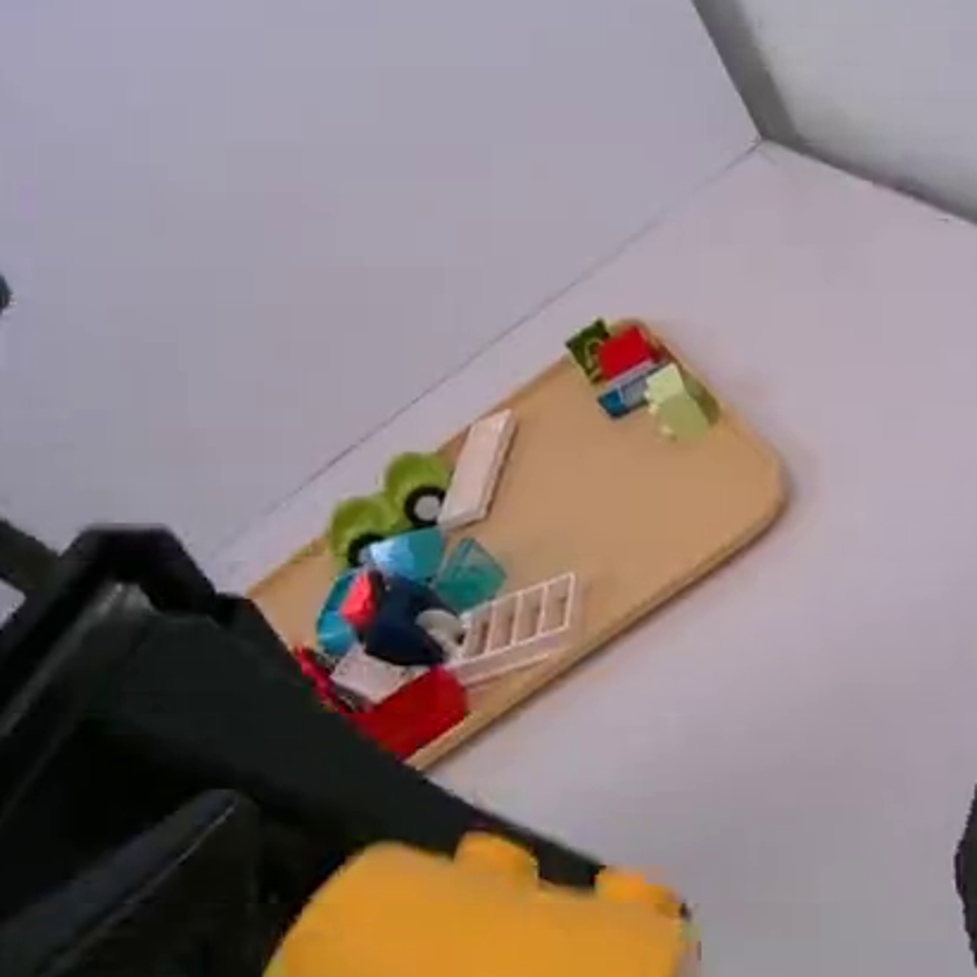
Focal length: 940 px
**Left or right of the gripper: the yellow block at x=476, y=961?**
The answer is left.

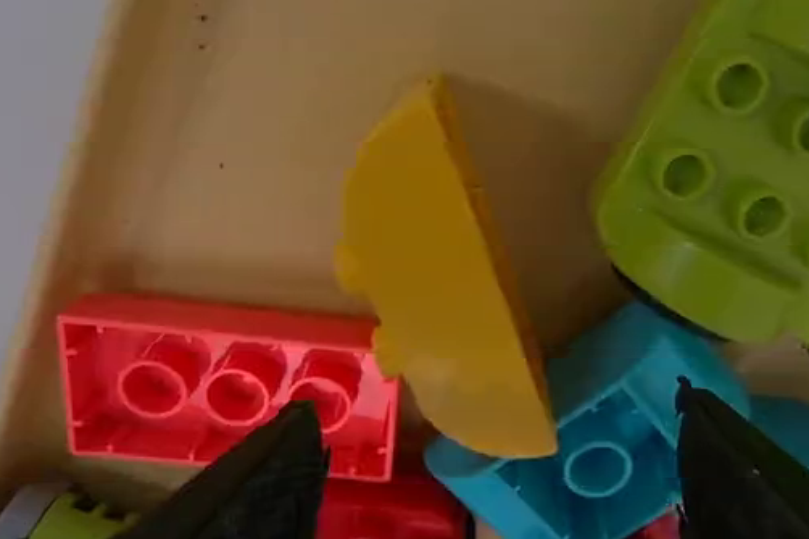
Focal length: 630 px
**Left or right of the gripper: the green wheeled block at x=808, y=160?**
The answer is right.

